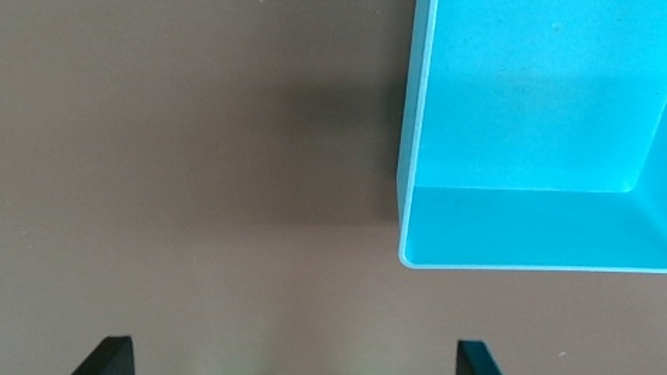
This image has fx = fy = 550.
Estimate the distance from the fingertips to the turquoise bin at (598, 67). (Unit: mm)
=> 378 millimetres
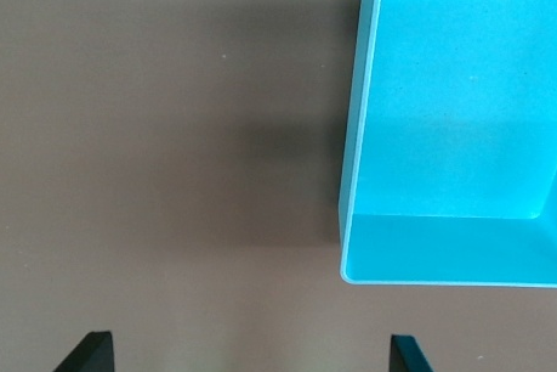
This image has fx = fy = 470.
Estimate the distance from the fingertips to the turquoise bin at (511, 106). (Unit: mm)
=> 380 millimetres
